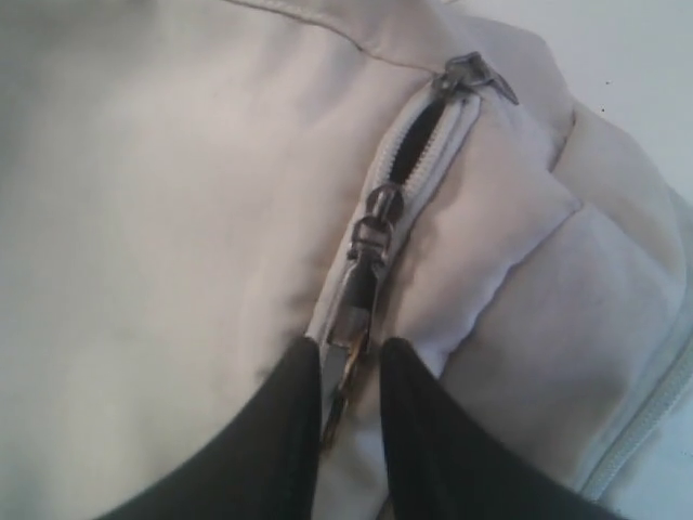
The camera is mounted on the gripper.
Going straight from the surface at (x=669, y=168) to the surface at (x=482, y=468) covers 35 cm.
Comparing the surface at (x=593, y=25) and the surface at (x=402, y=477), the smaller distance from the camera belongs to the surface at (x=402, y=477).
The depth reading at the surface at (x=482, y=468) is 7 cm.
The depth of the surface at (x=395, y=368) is 10 cm.
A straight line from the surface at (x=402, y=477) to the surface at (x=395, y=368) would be 2 cm long.
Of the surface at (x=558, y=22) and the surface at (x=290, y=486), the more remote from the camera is the surface at (x=558, y=22).
